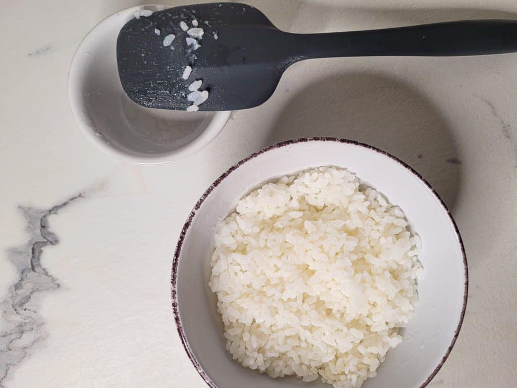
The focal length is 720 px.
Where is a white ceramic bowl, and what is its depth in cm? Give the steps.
Pixel: (122, 112)
Edges: (76, 53), (185, 155)
Span in pixels = √((185 − 76)² + (155 − 53)²) = 149 px
Actual span ≈ 8.4 cm
Depth = focal length × actual span / span in pixels = 720 × 8.4 / 149 = 40.6 cm
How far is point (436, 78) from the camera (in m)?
0.42
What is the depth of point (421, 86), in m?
0.42
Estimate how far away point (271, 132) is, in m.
0.42
